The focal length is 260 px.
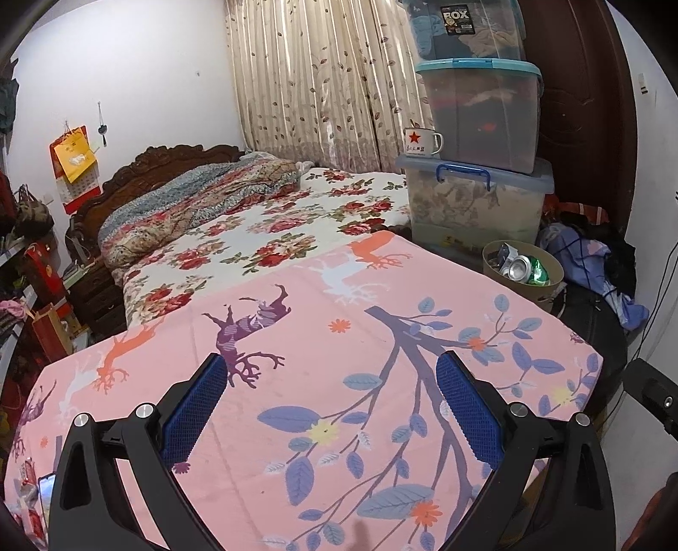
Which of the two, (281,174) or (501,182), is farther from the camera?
(281,174)

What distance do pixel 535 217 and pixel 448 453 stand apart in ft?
2.02

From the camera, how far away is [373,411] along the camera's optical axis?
0.863 ft

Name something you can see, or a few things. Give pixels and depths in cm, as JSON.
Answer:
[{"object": "tan waste bin", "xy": [550, 293], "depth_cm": 43.1}, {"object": "pink tree-print cloth", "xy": [323, 357], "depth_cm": 34.5}, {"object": "crushed green can", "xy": [537, 273], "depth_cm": 45.5}, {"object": "white enamel mug", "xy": [422, 142], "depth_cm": 65.6}]

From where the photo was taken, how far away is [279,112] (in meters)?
1.77

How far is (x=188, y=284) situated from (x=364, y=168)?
130.7cm

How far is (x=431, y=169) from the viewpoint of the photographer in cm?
63.2

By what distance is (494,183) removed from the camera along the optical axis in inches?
21.70

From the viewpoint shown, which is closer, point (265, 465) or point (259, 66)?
point (265, 465)

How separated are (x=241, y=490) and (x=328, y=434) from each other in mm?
114

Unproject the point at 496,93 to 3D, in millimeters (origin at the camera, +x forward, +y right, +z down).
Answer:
(466, 410, -476)

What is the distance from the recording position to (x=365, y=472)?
7.95 inches

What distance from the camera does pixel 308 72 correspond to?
140.7 centimetres

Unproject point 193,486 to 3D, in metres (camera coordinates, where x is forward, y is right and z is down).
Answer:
(0.180, -0.155, 0.226)

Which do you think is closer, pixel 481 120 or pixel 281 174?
pixel 481 120

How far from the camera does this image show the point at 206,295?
660 millimetres

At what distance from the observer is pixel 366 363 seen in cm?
32.6

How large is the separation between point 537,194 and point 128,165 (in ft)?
8.49
